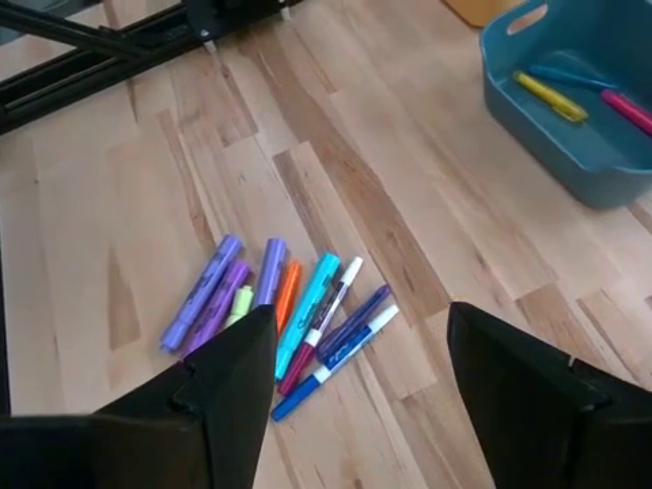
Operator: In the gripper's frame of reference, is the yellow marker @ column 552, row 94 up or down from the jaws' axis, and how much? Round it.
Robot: 4 cm up.
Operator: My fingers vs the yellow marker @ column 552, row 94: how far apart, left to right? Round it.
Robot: 22 cm right.
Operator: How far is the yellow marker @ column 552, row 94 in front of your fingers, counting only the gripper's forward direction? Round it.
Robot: 37 cm.
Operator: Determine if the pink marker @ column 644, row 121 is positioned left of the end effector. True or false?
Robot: False.
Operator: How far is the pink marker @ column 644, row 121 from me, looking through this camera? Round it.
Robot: 41 cm.
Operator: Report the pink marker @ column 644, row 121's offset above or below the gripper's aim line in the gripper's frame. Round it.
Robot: 2 cm up.
